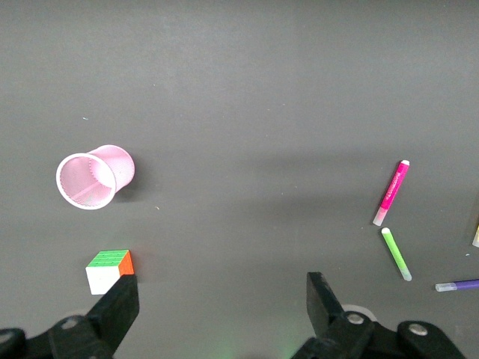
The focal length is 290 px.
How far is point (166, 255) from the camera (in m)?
0.585
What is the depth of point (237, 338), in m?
0.645
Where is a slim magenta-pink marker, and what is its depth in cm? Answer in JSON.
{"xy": [403, 167], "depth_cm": 52.5}
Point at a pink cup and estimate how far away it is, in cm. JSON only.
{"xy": [90, 177], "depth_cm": 52.2}
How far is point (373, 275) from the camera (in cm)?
59.6
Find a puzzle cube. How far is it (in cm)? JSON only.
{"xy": [110, 265], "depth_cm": 53.8}
